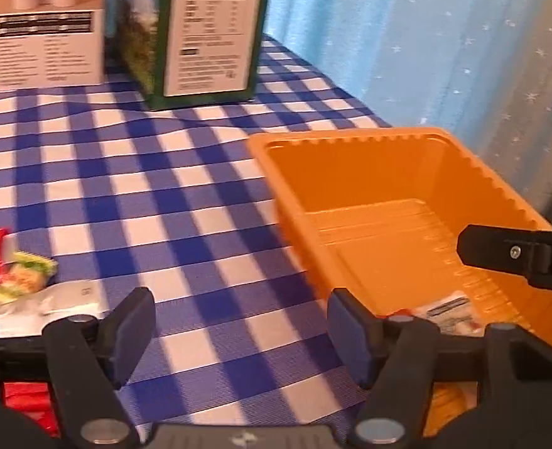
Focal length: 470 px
What's the distance from my viewpoint to the point at x=497, y=340?
Answer:
85mm
How far from the camera would you say the green carton is?
Answer:
427mm
How far away does the orange tray at x=382, y=152 sit from the point where this was shot?
Answer:
398mm
Point to the yellow-green candy, then give the depth in millimeters.
Answer:
x=27, y=276, 270mm
In three-dimensional space, how far apart are the white box at x=46, y=1 and the point at x=58, y=99?
Answer:
110mm
